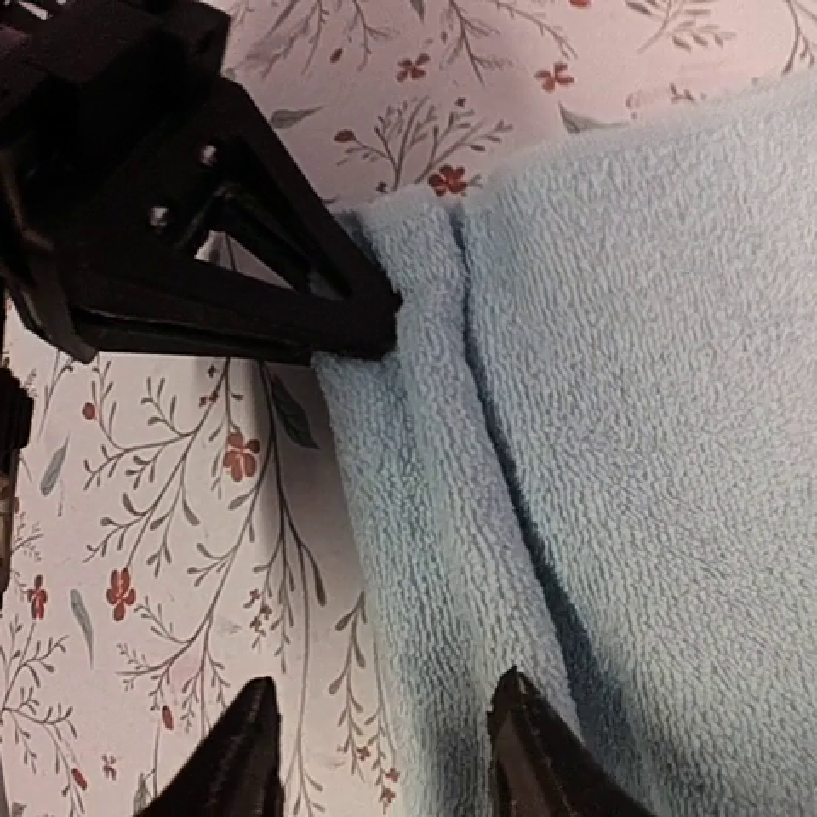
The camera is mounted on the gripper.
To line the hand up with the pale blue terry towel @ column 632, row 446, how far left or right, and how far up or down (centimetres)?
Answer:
4.9 cm right, then 3.4 cm up
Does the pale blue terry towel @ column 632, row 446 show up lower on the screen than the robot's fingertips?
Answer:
no
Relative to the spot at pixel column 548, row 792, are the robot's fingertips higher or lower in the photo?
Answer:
higher
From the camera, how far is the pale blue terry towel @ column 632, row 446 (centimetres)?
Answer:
10.7 cm
